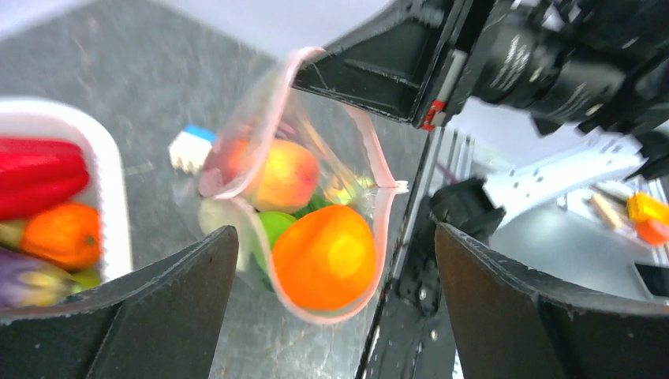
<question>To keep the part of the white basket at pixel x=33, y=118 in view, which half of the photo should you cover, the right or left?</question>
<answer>right</answer>
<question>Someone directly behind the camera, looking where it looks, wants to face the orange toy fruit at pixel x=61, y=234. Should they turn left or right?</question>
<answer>left</answer>
